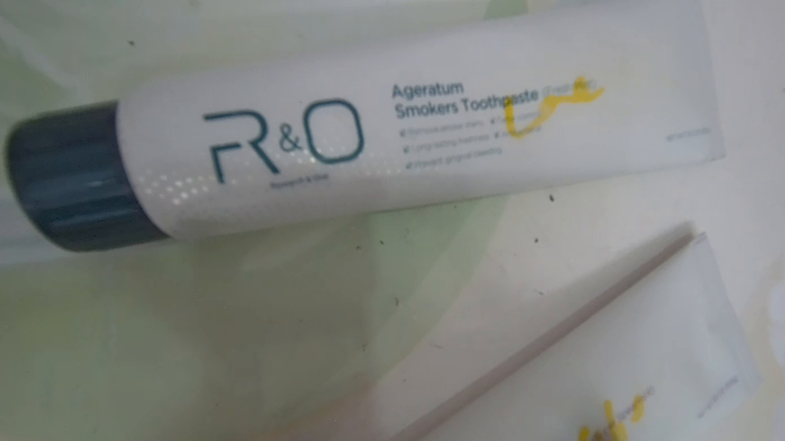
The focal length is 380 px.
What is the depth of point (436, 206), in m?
0.103
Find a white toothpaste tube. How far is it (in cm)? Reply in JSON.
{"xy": [572, 94], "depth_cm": 9.5}
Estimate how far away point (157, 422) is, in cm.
9.6
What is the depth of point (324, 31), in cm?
9.9
